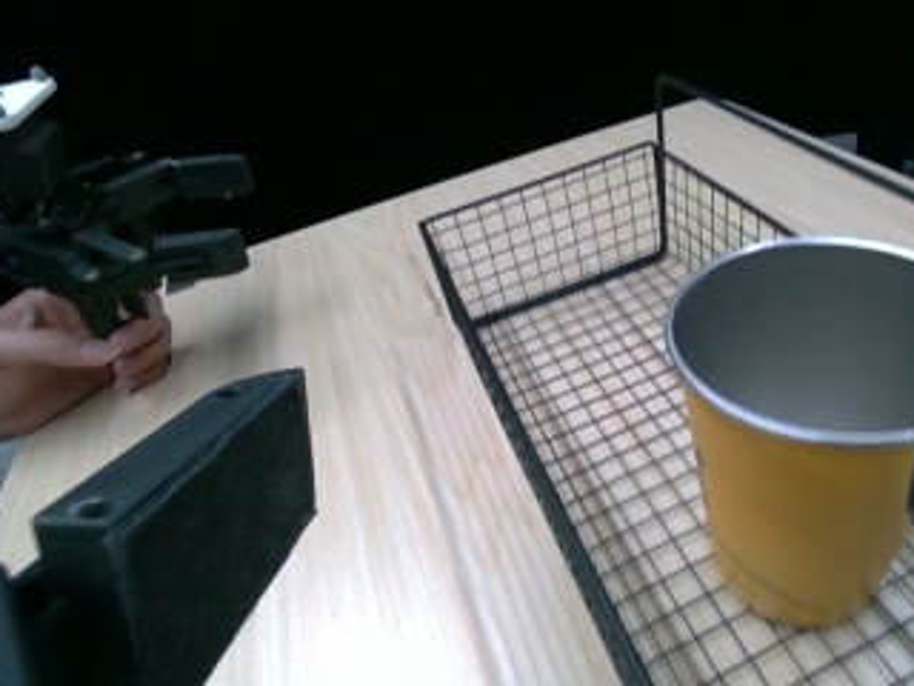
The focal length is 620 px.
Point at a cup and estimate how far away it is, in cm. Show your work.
Pixel: (818, 324)
Opposite edges: (712, 539), (902, 250)
Size in the image = √((902 - 712)² + (539 - 250)²) = 346 px
Actual size ≈ 10.8 cm
Depth = focal length · actual size / size in the image = 620 · 10.8 / 346 = 19.4 cm
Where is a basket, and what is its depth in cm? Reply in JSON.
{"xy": [564, 255], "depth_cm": 43.2}
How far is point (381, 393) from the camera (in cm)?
35.3
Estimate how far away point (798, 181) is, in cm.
45.8
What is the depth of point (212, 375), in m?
0.393
